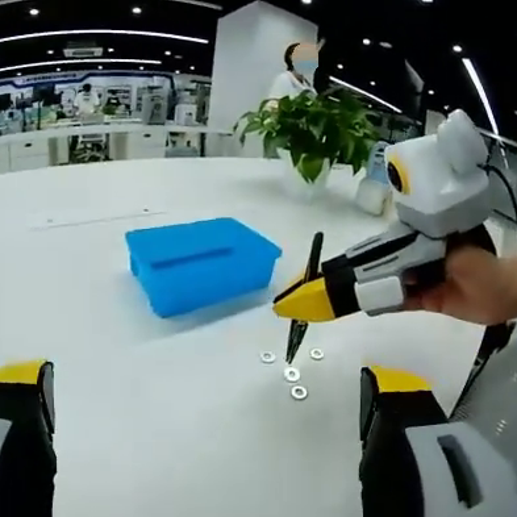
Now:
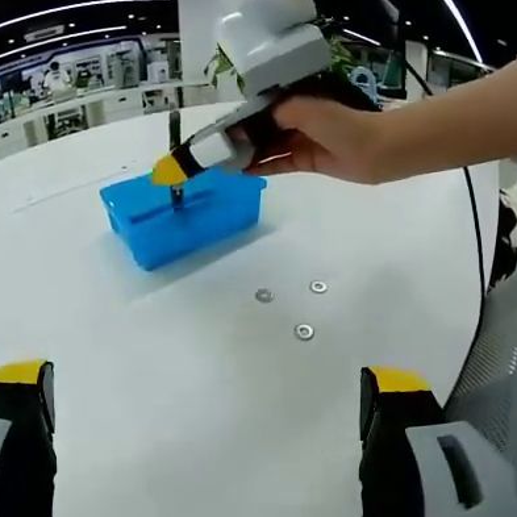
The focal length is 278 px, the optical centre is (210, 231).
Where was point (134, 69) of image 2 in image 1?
[163, 106]
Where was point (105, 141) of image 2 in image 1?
[129, 179]
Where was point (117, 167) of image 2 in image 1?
[140, 209]
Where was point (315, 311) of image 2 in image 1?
[310, 375]
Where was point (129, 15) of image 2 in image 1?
[166, 51]
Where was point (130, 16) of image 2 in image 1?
[167, 52]
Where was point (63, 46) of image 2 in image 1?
[98, 69]
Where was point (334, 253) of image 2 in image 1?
[335, 324]
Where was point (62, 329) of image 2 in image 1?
[72, 357]
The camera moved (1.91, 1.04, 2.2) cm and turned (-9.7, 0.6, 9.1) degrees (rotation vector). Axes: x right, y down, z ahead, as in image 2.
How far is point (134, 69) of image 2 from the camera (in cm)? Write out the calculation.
In image 1: (163, 106)
Lens distortion: too large to triangulate
Depth by eye ~ 267.8 cm
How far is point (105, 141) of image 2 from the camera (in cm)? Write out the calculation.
In image 1: (129, 179)
Lens distortion: too large to triangulate
Depth by eye ~ 72.1 cm
